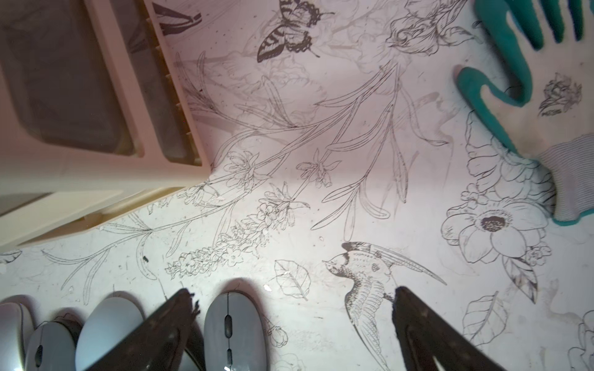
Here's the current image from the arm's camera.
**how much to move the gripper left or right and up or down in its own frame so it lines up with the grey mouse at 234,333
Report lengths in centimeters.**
left by 5.7 centimeters; down by 12.5 centimeters

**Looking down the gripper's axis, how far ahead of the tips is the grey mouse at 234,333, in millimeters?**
57 millimeters

